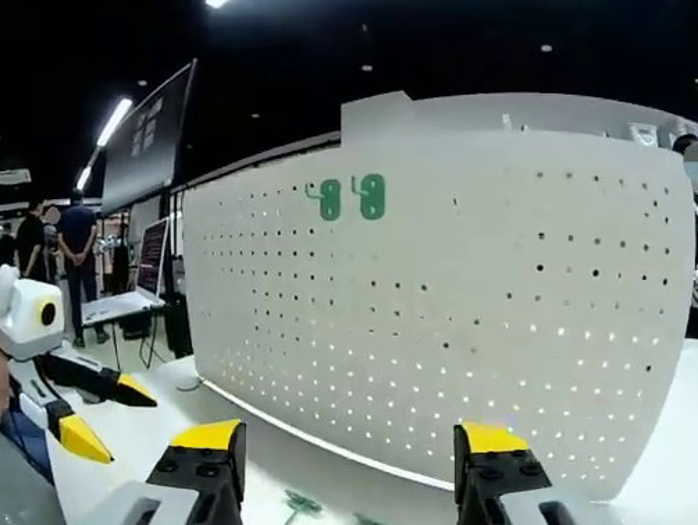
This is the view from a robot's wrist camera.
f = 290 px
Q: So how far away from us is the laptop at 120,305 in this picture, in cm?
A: Estimated at 69.8 centimetres.
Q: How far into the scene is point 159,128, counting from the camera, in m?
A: 0.614 metres.
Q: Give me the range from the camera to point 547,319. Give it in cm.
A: The camera is 20.3 centimetres from point 547,319.
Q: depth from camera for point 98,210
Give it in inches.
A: It's roughly 164.7 inches from the lens.
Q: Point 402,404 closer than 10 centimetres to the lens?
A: No
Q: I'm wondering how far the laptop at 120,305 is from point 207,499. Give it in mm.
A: My estimate is 934 millimetres.
